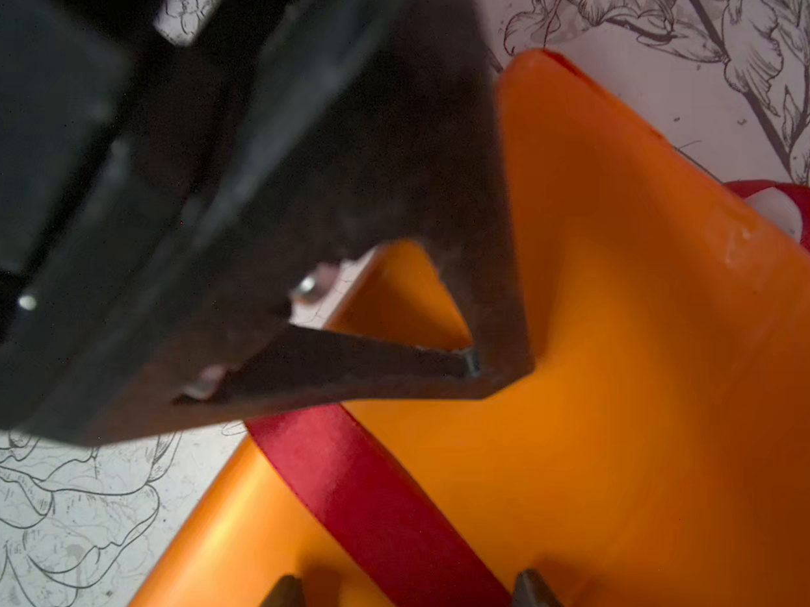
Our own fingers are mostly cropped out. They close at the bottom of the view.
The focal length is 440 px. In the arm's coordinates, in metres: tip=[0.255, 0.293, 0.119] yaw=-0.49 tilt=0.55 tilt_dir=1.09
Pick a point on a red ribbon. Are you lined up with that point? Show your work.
Red ribbon: pixel (376, 508)
Where the gripper would land: (411, 600)
Gap right in the picture: about -0.008 m
Gap up in the picture: about 0.019 m
Picture right, in the arm's axes = (cos(yaw), sin(yaw)) = (cos(-0.49), sin(-0.49)) = (0.882, -0.471)
Picture up, in the arm's axes = (-sin(yaw), cos(yaw)) = (0.471, 0.882)
Move = gap right * picture right + gap up * picture up = -0.008 * (0.882, -0.471) + 0.019 * (0.471, 0.882) = (0.002, 0.021) m
New position = tip + move = (0.255, 0.293) + (0.002, 0.021) = (0.257, 0.314) m
Distance to move = sqrt(0.002^2 + 0.021^2) = 0.021 m
Lined up (within 0.02 m)? 0.021 >= 0.02, so no
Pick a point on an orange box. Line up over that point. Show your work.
Orange box: pixel (706, 440)
Where the gripper would land: (411, 600)
Gap right in the picture: about 0.064 m
Gap up in the picture: about 0.032 m
Picture right, in the arm's axes = (cos(yaw), sin(yaw)) = (cos(-0.49), sin(-0.49)) = (0.882, -0.471)
Picture up, in the arm's axes = (-sin(yaw), cos(yaw)) = (0.471, 0.882)
Move = gap right * picture right + gap up * picture up = 0.064 * (0.882, -0.471) + 0.032 * (0.471, 0.882) = (0.072, -0.002) m
New position = tip + move = (0.255, 0.293) + (0.072, -0.002) = (0.327, 0.291) m
Distance to move = sqrt(0.072^2 + (-0.002)^2) = 0.072 m
Lined up already (within 0.02 m)? 0.072 >= 0.02, so no
